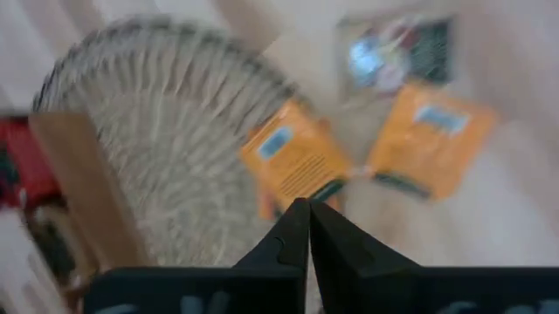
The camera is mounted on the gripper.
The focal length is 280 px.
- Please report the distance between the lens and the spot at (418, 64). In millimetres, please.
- 196 millimetres
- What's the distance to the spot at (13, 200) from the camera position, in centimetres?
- 22.3 centimetres
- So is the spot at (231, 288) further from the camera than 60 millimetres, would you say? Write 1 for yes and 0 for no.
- 0
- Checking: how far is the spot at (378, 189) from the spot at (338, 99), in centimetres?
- 7.7 centimetres
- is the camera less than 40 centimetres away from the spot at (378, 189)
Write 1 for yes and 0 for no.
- 1
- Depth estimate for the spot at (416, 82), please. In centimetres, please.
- 19.7 centimetres
